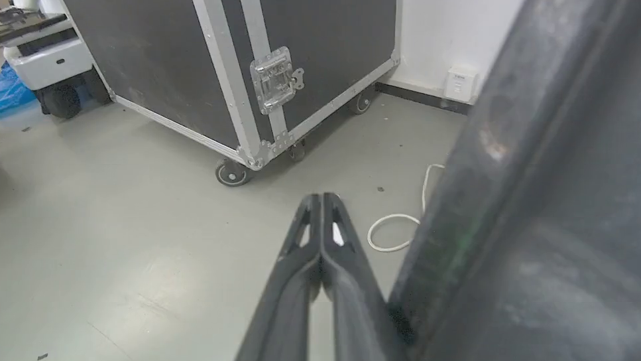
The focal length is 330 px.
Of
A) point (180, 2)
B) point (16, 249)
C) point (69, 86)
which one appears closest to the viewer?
point (180, 2)

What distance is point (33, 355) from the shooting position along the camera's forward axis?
0.67 m

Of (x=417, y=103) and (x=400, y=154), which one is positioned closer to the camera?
(x=400, y=154)

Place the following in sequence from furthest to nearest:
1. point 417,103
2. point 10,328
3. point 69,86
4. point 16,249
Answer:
point 69,86 > point 417,103 > point 16,249 > point 10,328

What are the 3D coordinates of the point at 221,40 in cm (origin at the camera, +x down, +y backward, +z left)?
(-25.9, -60.2, 18.3)

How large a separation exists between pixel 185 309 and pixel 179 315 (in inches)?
0.72

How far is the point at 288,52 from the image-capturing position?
0.76 m

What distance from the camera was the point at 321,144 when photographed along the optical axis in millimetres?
1147

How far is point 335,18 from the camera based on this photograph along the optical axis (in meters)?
0.86

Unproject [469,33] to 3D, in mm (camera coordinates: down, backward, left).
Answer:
(-453, -983, -460)

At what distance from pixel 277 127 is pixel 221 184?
32.4 centimetres

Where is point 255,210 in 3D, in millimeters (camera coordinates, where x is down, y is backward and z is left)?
(88, -935, 186)

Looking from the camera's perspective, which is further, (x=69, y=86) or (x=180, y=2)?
(x=69, y=86)

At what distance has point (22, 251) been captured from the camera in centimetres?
92.2

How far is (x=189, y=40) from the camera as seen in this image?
64.6cm

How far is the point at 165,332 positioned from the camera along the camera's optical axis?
683mm

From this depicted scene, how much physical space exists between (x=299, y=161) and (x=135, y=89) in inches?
21.64

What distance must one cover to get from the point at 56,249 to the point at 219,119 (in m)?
0.63

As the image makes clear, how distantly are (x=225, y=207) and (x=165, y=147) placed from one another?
498 mm

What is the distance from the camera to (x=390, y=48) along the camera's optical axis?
1127 millimetres

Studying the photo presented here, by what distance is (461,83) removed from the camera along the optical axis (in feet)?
3.51

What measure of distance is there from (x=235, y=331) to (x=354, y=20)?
2.809ft
